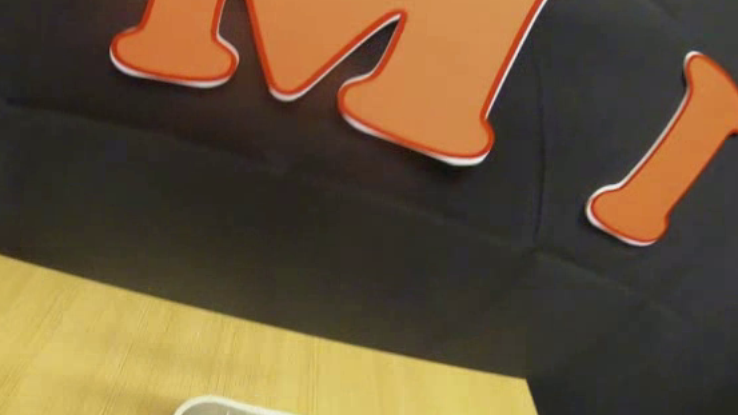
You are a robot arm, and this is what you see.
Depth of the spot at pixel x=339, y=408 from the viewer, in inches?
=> 19.5 in from the camera.
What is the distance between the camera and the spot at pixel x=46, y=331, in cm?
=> 42.5 cm, roughly.
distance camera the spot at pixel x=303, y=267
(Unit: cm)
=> 52.0 cm from the camera.
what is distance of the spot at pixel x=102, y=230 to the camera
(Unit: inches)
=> About 19.0 in.
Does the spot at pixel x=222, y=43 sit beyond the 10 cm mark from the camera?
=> Yep.
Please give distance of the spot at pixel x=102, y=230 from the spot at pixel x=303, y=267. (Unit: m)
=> About 0.275 m.
